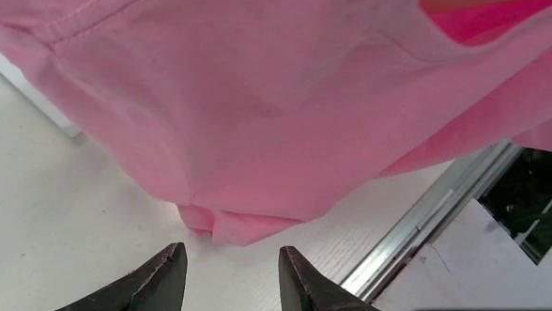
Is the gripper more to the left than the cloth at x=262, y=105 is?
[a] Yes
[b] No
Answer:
a
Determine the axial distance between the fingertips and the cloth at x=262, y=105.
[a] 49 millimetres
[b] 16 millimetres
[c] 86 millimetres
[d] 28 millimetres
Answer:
c
